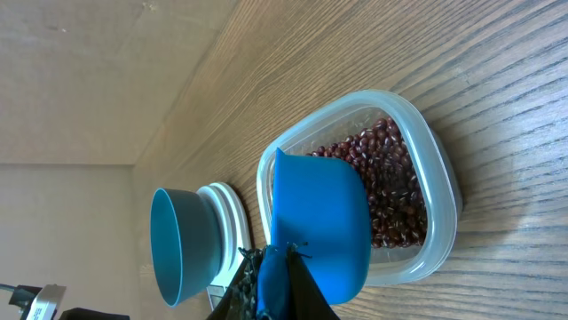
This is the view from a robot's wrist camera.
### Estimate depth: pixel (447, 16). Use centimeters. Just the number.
20.2

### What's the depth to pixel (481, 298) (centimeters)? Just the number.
18.8

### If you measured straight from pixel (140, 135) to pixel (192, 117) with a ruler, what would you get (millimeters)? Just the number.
366

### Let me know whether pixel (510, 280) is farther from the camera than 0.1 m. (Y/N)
Y.

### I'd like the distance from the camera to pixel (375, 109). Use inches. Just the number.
7.3

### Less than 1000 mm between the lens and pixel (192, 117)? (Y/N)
Y.

